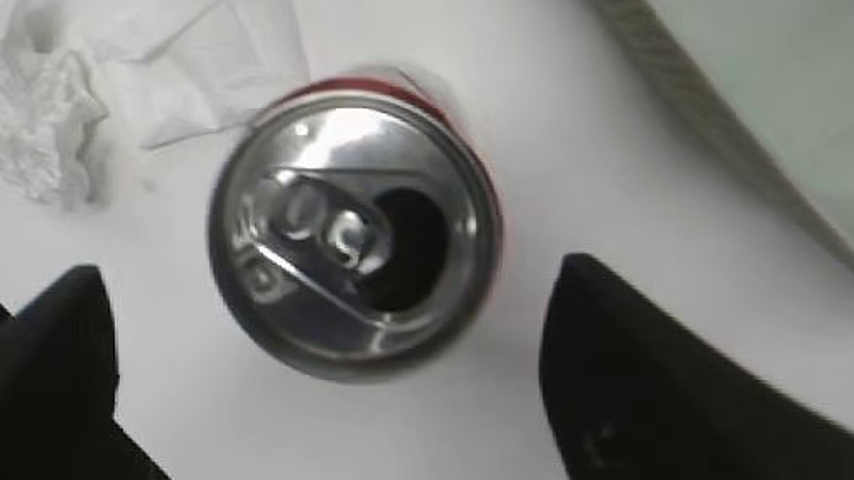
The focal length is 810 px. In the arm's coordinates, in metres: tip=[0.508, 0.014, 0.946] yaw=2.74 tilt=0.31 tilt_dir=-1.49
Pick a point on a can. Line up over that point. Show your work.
Can: pixel (357, 222)
Going straight down, the gripper lands at: (351, 275)
Error right in the picture ≈ 0.001 m
Error up in the picture ≈ 0.010 m
Picture right, in the arm's axes = (cos(yaw), sin(yaw)) = (cos(2.74), sin(2.74)) = (-0.920, 0.391)
Picture up, in the arm's axes = (-sin(yaw), cos(yaw)) = (-0.391, -0.920)
Move = error right × picture right + error up × picture up = 0.001 × (-0.920, 0.391) + 0.010 × (-0.391, -0.920) = (-0.005, -0.009) m
New position = tip + move = (0.508, 0.014) + (-0.005, -0.009) = (0.503, 0.005) m
Distance to move = √((-0.005)² + (-0.009)²) = 0.010 m
Lined up already (within 0.02 m)? 0.010 < 0.02, so yes
